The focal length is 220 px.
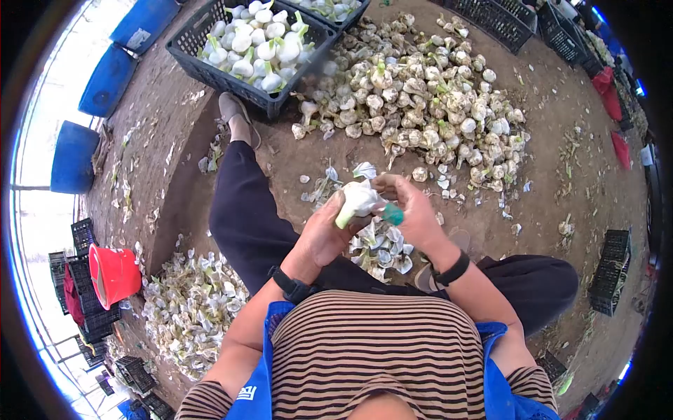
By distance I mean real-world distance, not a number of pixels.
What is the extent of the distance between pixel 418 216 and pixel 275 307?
229 mm

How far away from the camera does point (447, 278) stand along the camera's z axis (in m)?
0.269

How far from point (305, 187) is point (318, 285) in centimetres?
38.6

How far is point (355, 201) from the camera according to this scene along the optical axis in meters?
0.312

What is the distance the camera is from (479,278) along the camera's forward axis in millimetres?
243

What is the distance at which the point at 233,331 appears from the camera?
0.928 feet

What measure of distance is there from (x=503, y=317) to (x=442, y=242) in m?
0.164

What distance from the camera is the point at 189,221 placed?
2.402ft

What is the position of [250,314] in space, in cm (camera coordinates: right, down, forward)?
(-13.3, 15.9, 29.2)

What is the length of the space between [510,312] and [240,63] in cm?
79.3

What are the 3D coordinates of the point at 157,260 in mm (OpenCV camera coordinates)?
(-770, 205, 675)

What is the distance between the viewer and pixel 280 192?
684mm

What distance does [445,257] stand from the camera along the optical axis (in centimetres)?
26.8

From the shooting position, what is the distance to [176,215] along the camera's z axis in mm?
696

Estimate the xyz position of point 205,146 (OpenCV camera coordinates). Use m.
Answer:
(-0.505, -0.259, 0.691)

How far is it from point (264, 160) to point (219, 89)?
1.072ft

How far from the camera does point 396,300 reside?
0.254 metres

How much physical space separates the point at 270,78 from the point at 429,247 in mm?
550
